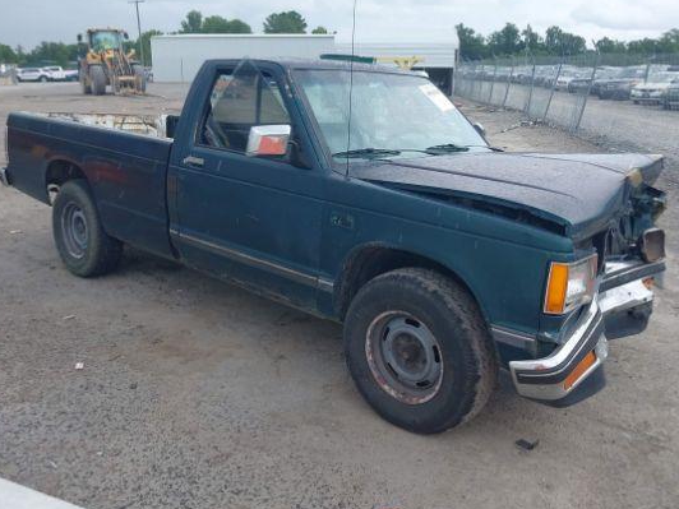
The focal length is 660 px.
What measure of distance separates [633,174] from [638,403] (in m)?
1.32

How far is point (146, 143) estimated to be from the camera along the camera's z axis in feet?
15.2

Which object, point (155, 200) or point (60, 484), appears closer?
point (60, 484)

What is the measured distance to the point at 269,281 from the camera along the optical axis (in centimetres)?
403

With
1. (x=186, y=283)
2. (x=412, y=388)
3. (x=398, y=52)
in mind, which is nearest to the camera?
(x=412, y=388)

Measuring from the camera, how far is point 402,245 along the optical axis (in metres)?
3.26

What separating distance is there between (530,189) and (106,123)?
4.75 m

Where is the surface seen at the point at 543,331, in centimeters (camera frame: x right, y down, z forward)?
(90, 34, 288)

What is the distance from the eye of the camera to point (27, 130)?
578cm

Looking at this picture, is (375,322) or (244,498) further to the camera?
(375,322)

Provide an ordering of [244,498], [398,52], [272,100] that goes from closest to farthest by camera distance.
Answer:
1. [244,498]
2. [272,100]
3. [398,52]

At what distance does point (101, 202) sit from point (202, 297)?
1077 mm

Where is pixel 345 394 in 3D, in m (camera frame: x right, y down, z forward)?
(0.03, 0.81, 3.79)

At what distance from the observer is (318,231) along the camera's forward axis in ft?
12.0

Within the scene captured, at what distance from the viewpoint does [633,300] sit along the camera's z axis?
143 inches

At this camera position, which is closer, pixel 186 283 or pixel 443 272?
pixel 443 272

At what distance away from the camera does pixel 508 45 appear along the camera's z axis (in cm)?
7220

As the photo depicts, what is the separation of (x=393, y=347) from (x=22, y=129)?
13.8 feet

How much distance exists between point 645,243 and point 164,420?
2.86m

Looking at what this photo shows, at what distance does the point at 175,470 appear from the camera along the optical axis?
3.06 metres

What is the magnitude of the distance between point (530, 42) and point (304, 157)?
6434 cm

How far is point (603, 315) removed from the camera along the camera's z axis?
133 inches

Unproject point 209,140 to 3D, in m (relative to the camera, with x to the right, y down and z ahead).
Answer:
(-0.85, -0.75, 4.32)
